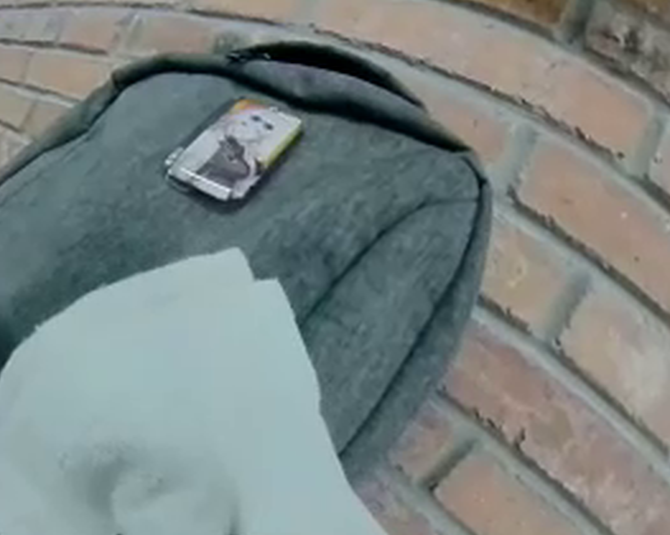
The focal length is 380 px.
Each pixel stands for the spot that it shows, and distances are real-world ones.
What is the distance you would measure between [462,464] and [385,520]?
0.211ft

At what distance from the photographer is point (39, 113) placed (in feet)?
1.203

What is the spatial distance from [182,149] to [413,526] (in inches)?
10.64

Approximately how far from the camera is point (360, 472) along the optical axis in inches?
5.44

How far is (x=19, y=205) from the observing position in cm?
17.3

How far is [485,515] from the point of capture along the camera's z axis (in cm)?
22.8

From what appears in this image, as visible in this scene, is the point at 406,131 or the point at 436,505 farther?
the point at 436,505

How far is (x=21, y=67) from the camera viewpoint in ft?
1.269

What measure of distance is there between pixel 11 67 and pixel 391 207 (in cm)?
57.1

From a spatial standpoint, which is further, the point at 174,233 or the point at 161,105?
the point at 161,105

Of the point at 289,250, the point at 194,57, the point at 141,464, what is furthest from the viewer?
the point at 194,57

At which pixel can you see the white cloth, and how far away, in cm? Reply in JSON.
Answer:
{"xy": [151, 378], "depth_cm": 10.7}

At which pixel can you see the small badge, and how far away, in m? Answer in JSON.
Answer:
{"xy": [233, 151], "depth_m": 0.181}

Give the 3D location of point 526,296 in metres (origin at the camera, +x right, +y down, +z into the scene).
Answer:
(0.114, 0.014, 0.240)

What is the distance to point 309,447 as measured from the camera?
119 mm

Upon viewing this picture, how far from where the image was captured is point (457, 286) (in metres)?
0.154

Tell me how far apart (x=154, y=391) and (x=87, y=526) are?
0.050 meters

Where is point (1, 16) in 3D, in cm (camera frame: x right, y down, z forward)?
(-46.0, -43.6, 42.1)

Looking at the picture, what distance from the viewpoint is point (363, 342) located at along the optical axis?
0.135 metres
